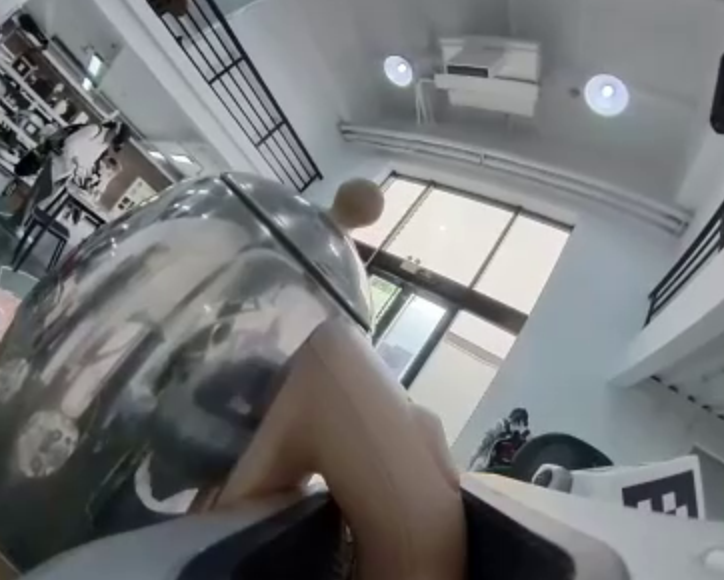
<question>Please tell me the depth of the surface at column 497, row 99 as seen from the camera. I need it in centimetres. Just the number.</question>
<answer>374.9</answer>
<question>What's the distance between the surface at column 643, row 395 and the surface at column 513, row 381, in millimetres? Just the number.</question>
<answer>1519</answer>
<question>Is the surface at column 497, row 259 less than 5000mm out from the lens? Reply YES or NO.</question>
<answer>YES.</answer>
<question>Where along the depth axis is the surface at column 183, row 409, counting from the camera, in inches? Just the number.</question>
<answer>3.9</answer>
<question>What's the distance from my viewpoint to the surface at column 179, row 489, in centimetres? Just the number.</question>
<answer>9.0</answer>
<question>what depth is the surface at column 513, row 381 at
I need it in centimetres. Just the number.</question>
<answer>304.3</answer>
